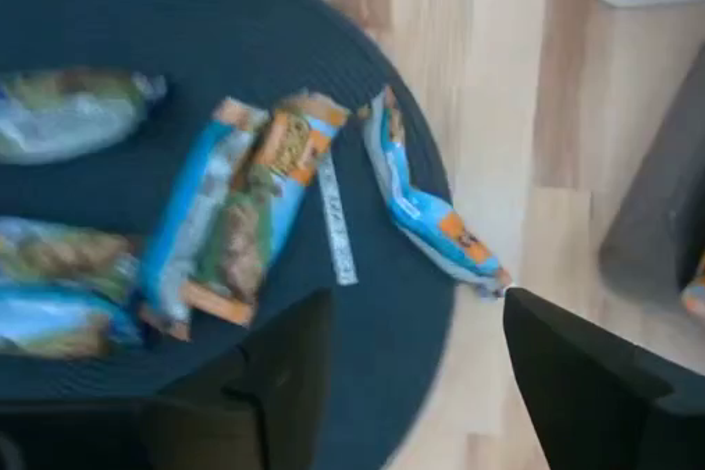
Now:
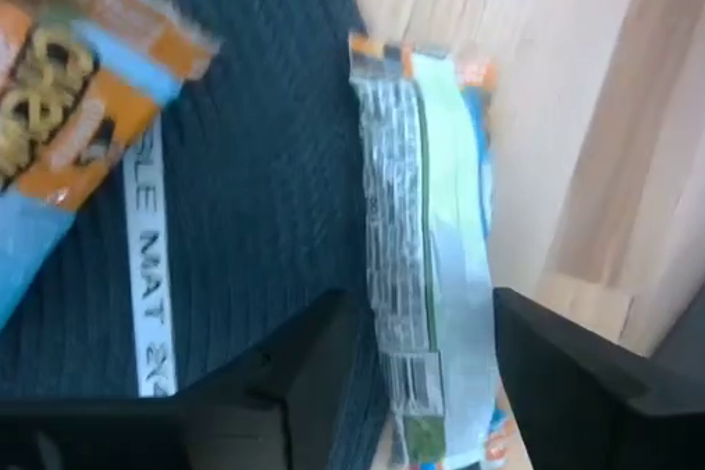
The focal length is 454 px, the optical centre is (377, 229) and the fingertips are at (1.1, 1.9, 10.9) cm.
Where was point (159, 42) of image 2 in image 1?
[328, 115]
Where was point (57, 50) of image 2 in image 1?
[297, 125]
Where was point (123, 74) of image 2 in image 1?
[317, 130]
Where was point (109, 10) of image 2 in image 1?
[311, 107]
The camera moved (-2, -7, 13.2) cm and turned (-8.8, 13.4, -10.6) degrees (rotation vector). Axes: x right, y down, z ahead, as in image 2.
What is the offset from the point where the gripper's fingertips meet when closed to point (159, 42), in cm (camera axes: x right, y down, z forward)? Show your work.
In image 1: (328, 115)
Lens distortion: small
With the camera's turn undone = (328, 115) rotated by (8.8, -13.4, 10.6) degrees = (242, 11)
Parallax in x = 242 - 159 = 83 px
Pixels from centre = 242 - 377 = -135 px
Depth = (focal length * move right - pixels from centre * move ahead) / parallax = (454 * (-2) - (-135) * 13.2) / 83 = (-908 - (-1782)) / 83 = 874 / 83 = 10.5 cm
Right of the camera = (x - centre x) * depth / focal length = (159 - 377) * 10.5 / 454 = -5.0 cm
Down from the camera = (y - centre y) * depth / focal length = (42 - 229) * 10.5 / 454 = -4.3 cm
From the fingertips = (right, down, depth) - fingertips = (-5.0, -4.3, 10.5) - (1.1, 1.9, 10.9) = (-6.1, -6.2, -0.4) cm
Would closing now pinch that exact spot? no
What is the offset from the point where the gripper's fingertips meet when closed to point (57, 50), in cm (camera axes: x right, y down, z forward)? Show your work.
In image 1: (297, 125)
Lens distortion: small
With the camera's turn undone = (297, 125) rotated by (8.8, -13.4, 10.6) degrees = (204, 13)
Parallax in x = 204 - 57 = 147 px
Pixels from centre = 204 - 377 = -173 px
Depth = (focal length * move right - pixels from centre * move ahead) / parallax = (454 * (-2) - (-173) * 13.2) / 147 = (-908 - (-2283.6)) / 147 = 1375.6 / 147 = 9.4 cm
Right of the camera = (x - centre x) * depth / focal length = (57 - 377) * 9.4 / 454 = -6.6 cm
Down from the camera = (y - centre y) * depth / focal length = (50 - 229) * 9.4 / 454 = -3.7 cm
From the fingertips = (right, down, depth) - fingertips = (-6.6, -3.7, 9.4) - (1.1, 1.9, 10.9) = (-7.7, -5.6, -1.5) cm
Would closing now pinch that exact spot? no
